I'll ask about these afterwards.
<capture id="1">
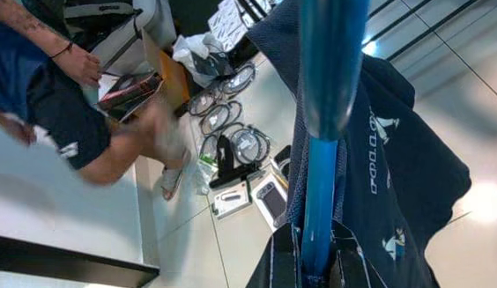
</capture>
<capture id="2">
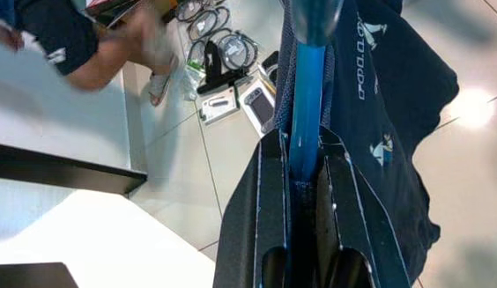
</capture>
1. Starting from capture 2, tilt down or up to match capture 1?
up
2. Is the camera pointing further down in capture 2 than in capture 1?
yes
